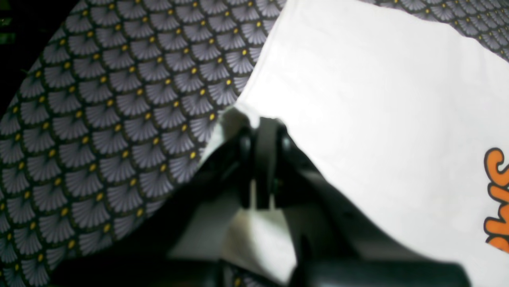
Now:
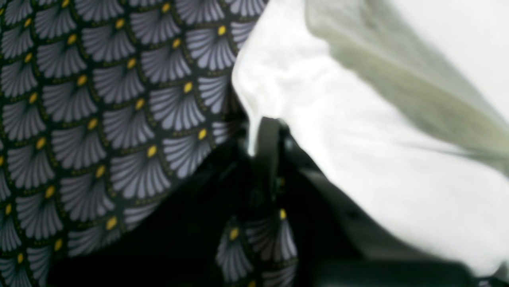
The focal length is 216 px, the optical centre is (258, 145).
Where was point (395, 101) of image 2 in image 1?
hidden
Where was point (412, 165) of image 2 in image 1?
hidden
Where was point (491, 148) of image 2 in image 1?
hidden
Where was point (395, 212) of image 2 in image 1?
hidden
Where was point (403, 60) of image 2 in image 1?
hidden
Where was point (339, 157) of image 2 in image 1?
[271, 241]
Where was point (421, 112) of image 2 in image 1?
hidden
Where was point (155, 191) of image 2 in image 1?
hidden
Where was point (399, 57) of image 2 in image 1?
hidden
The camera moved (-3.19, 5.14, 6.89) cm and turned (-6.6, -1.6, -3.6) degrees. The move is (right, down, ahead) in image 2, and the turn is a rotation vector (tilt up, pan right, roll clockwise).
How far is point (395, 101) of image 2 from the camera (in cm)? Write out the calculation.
In image 1: hidden, so can't triangulate
Depth: about 11.6 cm
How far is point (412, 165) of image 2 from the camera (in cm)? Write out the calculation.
In image 1: hidden, so can't triangulate
Depth: about 11.3 cm
